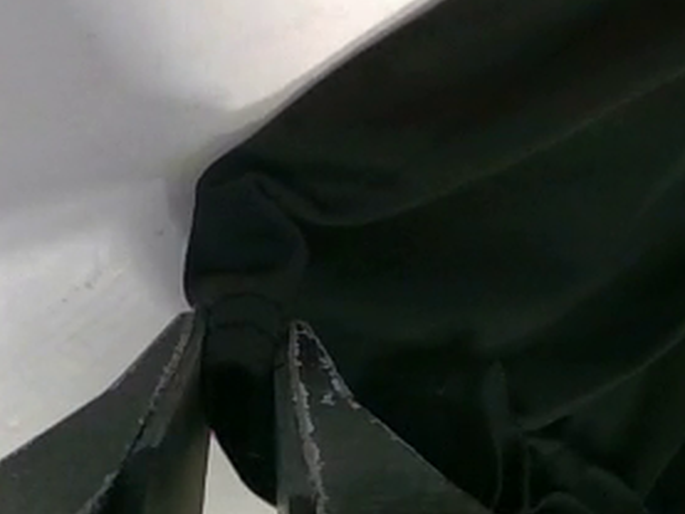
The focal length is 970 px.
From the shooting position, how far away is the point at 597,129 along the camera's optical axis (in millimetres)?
215

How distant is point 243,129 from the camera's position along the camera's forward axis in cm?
17.5

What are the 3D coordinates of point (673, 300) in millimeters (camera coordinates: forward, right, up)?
(248, 83, -11)

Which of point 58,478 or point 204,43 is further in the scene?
point 204,43

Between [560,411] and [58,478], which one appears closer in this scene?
[58,478]

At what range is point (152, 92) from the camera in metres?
0.162

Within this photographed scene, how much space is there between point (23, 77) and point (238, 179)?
0.143 feet

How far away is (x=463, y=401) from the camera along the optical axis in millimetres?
229

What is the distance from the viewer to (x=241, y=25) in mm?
165

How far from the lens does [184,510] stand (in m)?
0.114

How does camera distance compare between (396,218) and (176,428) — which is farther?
(396,218)

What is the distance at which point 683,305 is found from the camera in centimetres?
24.9

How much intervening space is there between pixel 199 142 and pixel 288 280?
3.3cm

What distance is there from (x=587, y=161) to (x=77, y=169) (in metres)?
0.114

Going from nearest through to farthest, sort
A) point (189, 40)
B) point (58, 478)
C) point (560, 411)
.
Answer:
point (58, 478)
point (189, 40)
point (560, 411)

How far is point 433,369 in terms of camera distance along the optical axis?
222 millimetres

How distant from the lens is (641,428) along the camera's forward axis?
27.2 cm

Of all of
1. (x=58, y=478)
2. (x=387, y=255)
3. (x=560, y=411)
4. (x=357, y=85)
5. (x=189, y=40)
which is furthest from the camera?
(x=560, y=411)

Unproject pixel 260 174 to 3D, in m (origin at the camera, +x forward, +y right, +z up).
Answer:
(0.179, -0.015, 0.015)

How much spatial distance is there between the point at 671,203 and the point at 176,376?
16.2 centimetres

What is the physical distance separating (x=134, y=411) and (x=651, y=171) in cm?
16.1

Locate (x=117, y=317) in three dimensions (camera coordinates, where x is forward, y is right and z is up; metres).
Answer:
(0.179, -0.042, -0.011)

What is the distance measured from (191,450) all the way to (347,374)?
0.095 metres
